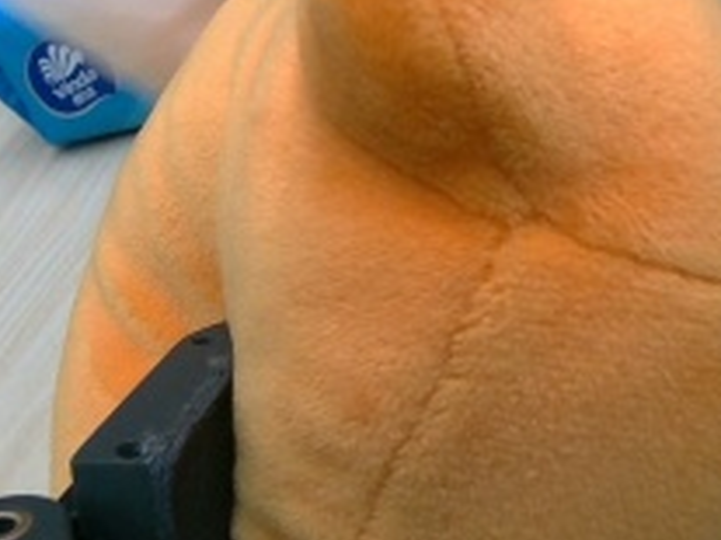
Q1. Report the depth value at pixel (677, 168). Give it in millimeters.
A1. Approximately 58mm.

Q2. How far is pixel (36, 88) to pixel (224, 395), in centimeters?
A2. Approximately 26.2cm.

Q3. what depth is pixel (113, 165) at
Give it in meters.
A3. Approximately 0.307m.

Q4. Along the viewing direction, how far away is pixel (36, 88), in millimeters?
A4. Approximately 300mm.

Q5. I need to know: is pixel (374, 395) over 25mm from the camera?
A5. Yes.

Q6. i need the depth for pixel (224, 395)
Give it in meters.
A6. Approximately 0.074m.

